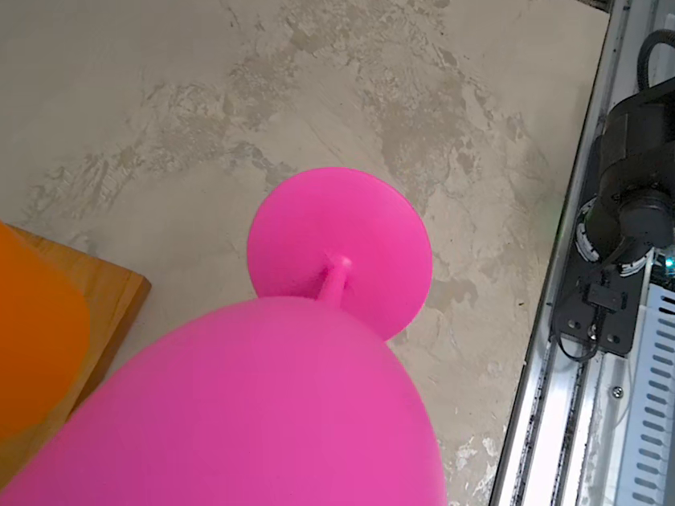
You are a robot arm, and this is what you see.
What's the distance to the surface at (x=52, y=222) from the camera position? 48.6 cm.
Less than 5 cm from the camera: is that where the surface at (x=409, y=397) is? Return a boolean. False
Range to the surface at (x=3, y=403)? 22.7 cm.
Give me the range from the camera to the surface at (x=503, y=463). 39.6 cm.
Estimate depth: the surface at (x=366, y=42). 55.3 cm.
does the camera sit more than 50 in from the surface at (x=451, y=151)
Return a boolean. False
